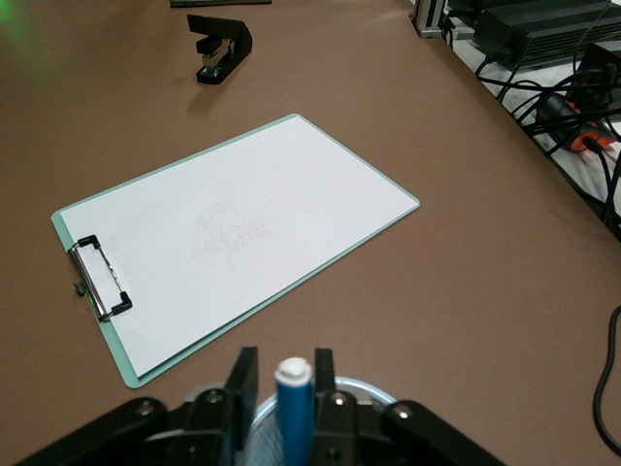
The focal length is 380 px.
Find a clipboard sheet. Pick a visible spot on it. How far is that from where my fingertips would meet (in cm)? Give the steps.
Where the fingertips would meet: at (288, 371), depth ≈ 16.4 cm
Clipboard sheet: at (208, 237), depth ≈ 35.5 cm
Ahead = object depth - fingertip depth = 35.5 - 16.4 = 19.1 cm
Right of the fingertips ≈ -8.8 cm
Down from the fingertips ≈ -5.7 cm
Total distance = sqrt(ahead^2 + right^2 + down^2) = sqrt(19.1^2 + (-8.8)^2 + (-5.7)^2) = 21.8 cm
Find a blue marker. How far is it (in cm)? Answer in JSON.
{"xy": [294, 373], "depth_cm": 14.9}
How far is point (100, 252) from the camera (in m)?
0.34
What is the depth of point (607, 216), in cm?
38.4
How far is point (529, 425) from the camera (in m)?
0.25
